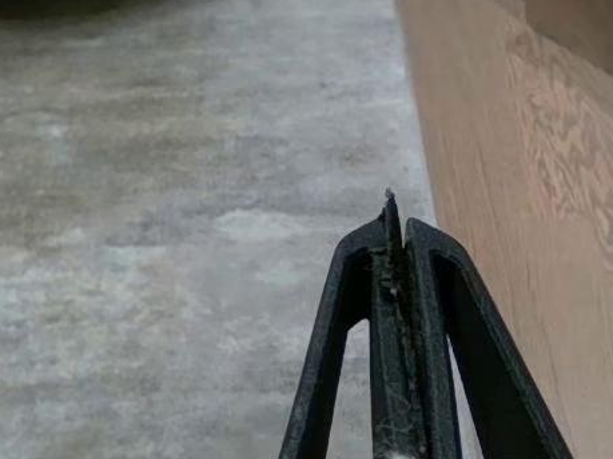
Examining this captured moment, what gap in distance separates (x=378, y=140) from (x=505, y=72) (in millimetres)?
345

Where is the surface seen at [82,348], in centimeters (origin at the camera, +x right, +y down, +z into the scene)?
(-35.2, 19.2, 134.5)

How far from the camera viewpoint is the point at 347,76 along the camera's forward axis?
1812 millimetres

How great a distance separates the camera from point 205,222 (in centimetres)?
152.8

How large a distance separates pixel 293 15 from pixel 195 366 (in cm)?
97.0

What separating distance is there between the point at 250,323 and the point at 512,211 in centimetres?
51.1

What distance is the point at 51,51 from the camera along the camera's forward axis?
192.4cm

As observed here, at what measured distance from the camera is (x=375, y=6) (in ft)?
6.534

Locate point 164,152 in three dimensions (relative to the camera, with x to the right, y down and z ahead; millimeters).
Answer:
(-270, -141, 1666)

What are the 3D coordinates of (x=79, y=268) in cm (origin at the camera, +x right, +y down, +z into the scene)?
(-38.5, 7.1, 146.4)

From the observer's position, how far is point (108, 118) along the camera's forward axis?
175.2 cm

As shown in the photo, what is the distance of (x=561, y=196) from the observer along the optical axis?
60.59 inches

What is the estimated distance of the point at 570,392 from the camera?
48.89 inches

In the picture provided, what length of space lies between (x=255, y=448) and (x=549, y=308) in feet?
1.710

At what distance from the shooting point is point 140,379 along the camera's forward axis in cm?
129.9

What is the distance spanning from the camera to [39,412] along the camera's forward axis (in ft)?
4.152

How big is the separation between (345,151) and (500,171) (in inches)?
11.47

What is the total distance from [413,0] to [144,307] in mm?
1022
